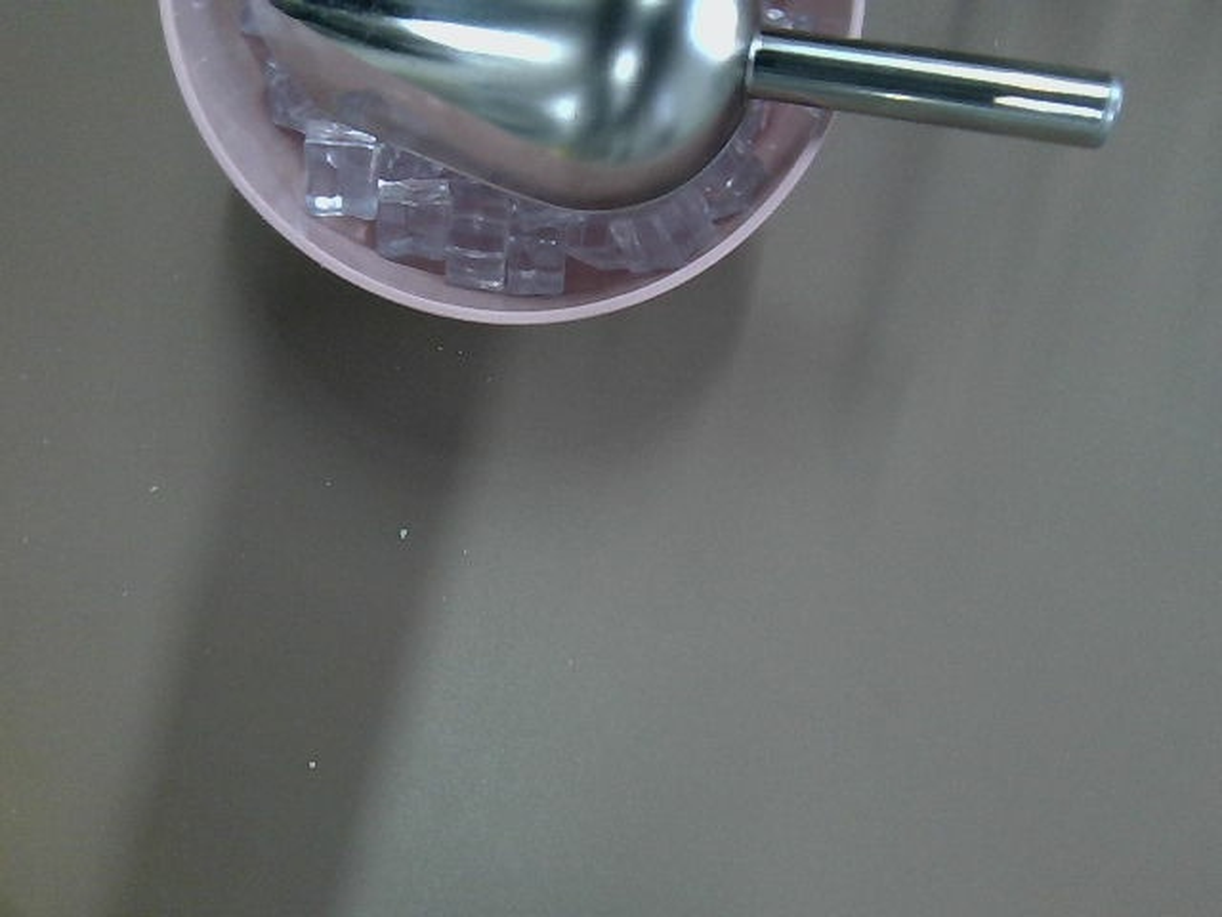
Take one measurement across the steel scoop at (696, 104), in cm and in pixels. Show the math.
Real span ~ 22.3 cm
Edges: (321, 104), (1119, 104)
Span in the image = 1119 - 321 = 798 px
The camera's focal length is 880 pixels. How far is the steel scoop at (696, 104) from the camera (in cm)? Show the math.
Distance from the camera = focal length * real span / span in the image = 880 * 22.3 / 798 = 24.6 cm
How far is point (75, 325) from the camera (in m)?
0.340
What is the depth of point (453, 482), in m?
0.345
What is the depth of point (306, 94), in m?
0.274
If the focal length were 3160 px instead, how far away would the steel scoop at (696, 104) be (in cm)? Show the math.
Distance from the camera = focal length * real span / span in the image = 3160 * 22.3 / 798 = 88.3 cm
